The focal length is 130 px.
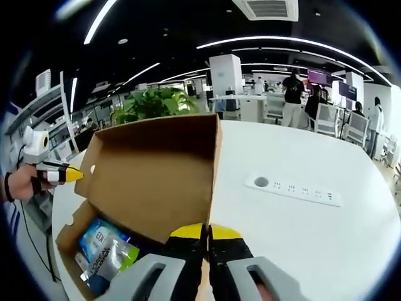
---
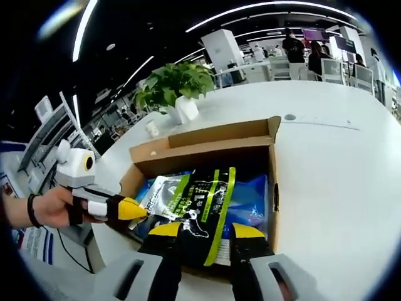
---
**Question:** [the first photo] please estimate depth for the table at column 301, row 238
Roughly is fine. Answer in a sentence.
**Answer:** The depth is 7 in.

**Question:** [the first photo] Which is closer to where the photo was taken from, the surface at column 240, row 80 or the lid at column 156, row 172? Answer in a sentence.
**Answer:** It's the lid at column 156, row 172.

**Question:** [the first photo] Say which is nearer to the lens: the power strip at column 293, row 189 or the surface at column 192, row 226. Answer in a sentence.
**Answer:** That's the surface at column 192, row 226.

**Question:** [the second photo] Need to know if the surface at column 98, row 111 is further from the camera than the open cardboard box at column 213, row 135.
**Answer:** yep

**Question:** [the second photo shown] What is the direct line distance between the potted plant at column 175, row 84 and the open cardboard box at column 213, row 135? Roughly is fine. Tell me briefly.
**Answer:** Just about 12 in.

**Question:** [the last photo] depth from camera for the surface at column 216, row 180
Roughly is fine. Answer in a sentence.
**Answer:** That's 7 in.

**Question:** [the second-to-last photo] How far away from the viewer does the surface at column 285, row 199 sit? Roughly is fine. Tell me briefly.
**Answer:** 11 in from the camera.

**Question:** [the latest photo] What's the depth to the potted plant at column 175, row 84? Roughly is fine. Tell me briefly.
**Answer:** Roughly 18 in.

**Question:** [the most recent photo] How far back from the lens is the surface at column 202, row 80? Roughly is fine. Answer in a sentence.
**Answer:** Its depth is about 19 in.

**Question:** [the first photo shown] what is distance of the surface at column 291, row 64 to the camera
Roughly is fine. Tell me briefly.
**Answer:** Depth: 146 in.

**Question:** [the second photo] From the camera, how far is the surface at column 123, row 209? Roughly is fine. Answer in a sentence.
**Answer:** That's 6 in.

